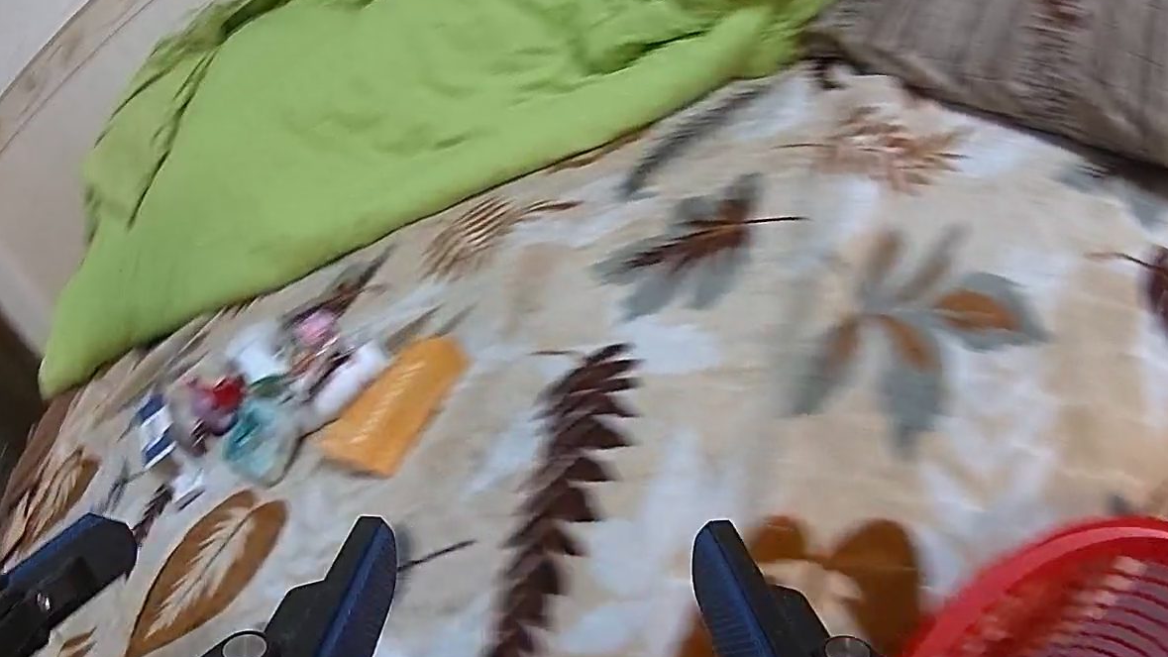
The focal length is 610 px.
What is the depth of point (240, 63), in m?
0.698
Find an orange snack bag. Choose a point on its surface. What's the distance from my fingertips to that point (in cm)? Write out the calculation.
Where the fingertips would meet: at (548, 537), depth ~ 12.9 cm
Orange snack bag: at (380, 427), depth ~ 35.6 cm
Ahead = object depth - fingertip depth = 35.6 - 12.9 = 22.7 cm
Right of the fingertips ~ -9.9 cm
Down from the fingertips ~ -0.2 cm
Distance = sqrt(ahead**2 + right**2 + down**2) = sqrt(22.7**2 + (-9.9)**2 + (-0.2)**2) = 24.8 cm
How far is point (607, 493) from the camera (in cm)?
27.7
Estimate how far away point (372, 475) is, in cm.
35.9
